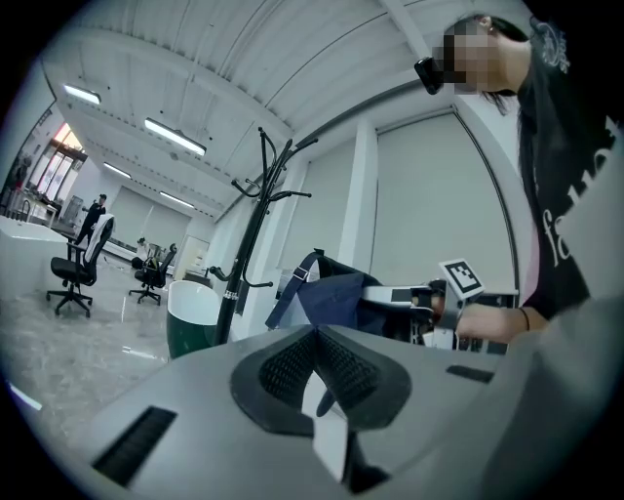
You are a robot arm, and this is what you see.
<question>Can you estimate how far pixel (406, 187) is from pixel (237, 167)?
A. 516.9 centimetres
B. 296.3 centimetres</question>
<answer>B.</answer>
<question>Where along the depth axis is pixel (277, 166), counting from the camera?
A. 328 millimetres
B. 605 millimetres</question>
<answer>B.</answer>
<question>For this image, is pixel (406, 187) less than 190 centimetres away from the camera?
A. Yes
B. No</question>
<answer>A.</answer>
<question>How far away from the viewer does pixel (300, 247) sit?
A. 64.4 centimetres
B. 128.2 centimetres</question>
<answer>B.</answer>
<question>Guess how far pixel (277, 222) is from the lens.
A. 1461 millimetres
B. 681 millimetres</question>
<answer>A.</answer>
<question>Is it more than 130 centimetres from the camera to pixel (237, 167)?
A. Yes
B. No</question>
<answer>A.</answer>
